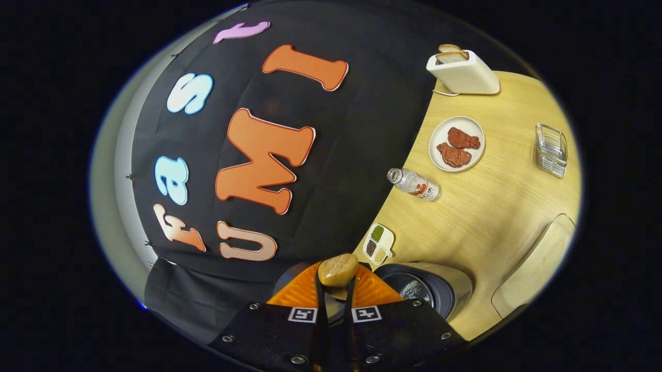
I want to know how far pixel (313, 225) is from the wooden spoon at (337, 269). My estimate is 58.8 centimeters.
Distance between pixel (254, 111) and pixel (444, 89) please I'd say 70.0 centimeters.
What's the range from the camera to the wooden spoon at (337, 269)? Its depth is about 9.9 centimeters.
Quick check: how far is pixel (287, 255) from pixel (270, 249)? Roughly 9.3 centimeters in a straight line.
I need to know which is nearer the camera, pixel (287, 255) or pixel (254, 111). Pixel (254, 111) is closer to the camera.
